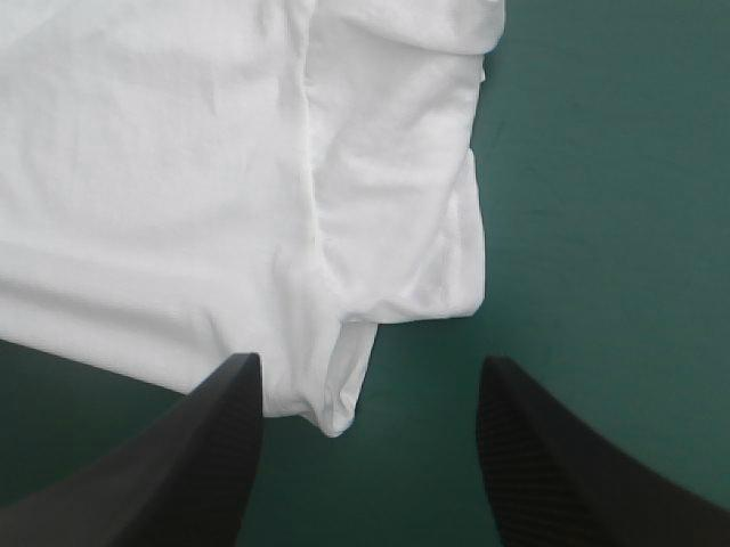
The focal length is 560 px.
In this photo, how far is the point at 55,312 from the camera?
0.306 m

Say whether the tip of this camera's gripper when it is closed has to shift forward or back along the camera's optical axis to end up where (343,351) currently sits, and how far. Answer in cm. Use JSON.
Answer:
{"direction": "forward", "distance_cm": 16.6}

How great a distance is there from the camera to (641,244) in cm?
27.1

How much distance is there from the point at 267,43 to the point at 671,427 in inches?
10.86

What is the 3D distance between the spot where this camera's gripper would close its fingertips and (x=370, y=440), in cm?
17.7

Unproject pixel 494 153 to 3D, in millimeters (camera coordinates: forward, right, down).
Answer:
(283, 66, -47)

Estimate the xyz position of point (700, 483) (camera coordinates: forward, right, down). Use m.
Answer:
(0.262, 0.155, 0.109)

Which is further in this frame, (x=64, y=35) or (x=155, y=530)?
(x=64, y=35)

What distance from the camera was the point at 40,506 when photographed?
6.6 centimetres

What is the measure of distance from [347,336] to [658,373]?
0.149 metres

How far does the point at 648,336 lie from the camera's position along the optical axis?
26.9 centimetres

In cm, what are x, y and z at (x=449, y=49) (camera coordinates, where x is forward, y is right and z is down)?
(27.6, 4.2, -9.6)

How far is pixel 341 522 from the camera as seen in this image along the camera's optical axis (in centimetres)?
28.6

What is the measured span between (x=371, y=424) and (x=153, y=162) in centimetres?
18.1

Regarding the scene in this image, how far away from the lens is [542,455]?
0.084 meters

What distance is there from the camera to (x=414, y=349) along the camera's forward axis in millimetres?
285

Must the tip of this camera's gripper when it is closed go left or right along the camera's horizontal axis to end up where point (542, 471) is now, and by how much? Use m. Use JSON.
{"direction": "right", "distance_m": 0.025}

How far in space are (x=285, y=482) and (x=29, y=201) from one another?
0.682 ft

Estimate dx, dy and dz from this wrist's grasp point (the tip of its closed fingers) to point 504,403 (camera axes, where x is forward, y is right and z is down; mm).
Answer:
(-21, 24, -4)

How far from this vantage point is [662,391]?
0.267 meters

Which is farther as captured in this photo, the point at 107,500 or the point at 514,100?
the point at 514,100

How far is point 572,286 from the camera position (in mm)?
275

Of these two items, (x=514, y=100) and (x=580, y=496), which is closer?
(x=580, y=496)

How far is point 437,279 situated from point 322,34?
0.142 meters

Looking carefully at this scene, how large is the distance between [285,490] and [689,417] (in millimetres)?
199
